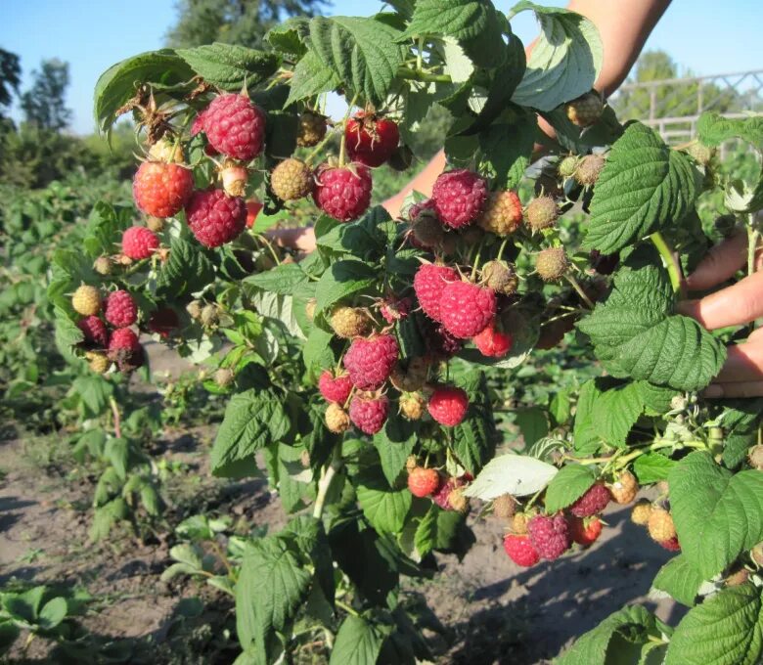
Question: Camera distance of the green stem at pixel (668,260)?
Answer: 47cm.

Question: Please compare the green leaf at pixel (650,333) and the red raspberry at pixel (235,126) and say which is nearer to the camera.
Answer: The red raspberry, by the look of it.

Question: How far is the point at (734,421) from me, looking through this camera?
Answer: Depth: 49cm.

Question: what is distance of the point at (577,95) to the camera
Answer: The camera is 43cm from the point at (577,95).

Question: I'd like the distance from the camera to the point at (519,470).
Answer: Looks like 54cm.

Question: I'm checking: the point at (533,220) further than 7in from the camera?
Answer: Yes

